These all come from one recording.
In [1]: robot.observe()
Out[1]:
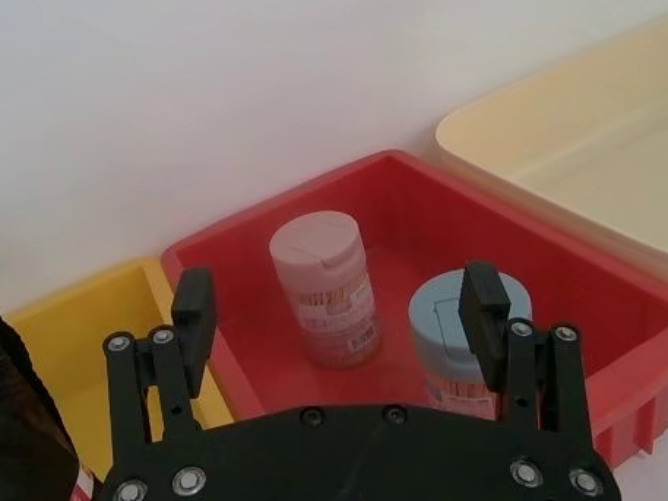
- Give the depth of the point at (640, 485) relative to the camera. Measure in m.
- 0.248 m
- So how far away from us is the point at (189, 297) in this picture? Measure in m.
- 0.161 m
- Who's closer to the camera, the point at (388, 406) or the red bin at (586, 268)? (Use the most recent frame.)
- The point at (388, 406)
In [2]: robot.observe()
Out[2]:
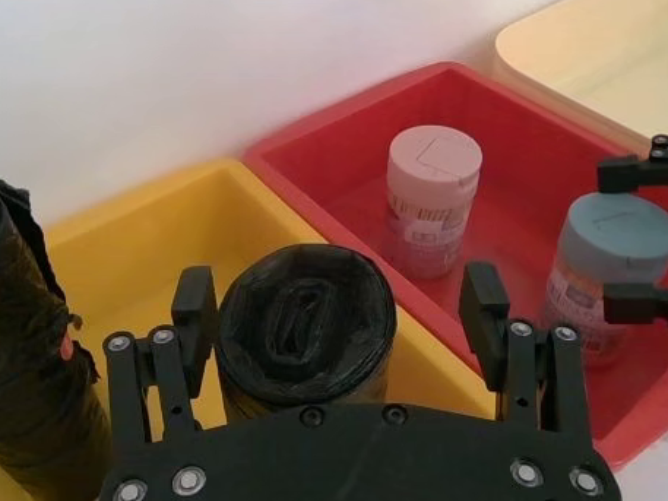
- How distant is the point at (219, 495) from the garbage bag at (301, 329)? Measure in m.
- 0.042 m
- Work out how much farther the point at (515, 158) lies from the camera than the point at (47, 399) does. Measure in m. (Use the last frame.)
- 0.167 m
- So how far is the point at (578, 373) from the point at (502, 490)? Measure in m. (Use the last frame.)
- 0.047 m
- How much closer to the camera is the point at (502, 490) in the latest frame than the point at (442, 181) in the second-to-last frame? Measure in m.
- 0.246 m
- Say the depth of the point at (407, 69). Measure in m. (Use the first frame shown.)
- 0.400 m
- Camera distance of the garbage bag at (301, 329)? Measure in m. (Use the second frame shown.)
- 0.135 m
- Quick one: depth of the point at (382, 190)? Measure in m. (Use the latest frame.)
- 0.404 m
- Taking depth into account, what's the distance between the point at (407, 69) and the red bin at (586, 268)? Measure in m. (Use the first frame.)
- 0.204 m
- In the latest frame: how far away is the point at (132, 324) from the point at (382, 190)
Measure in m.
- 0.187 m
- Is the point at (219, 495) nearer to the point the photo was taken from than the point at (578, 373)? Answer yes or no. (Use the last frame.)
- Yes
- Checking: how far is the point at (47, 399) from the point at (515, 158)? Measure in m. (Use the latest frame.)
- 0.303 m
